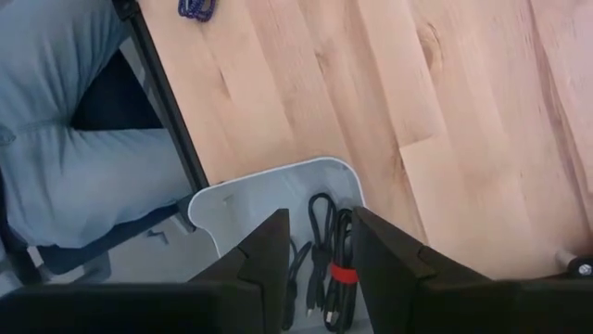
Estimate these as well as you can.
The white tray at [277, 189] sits 203mm from the gripper's fingertips.
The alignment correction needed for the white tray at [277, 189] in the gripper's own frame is 28mm to the left and 73mm down.
